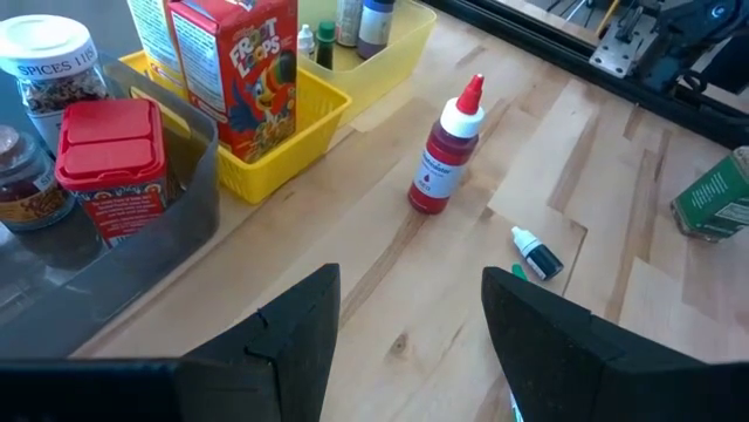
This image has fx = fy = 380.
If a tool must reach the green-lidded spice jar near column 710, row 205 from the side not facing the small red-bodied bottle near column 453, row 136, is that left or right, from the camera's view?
right
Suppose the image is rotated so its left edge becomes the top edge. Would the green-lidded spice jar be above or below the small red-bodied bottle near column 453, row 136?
below
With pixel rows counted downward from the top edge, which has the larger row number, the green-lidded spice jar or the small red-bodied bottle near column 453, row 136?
the green-lidded spice jar
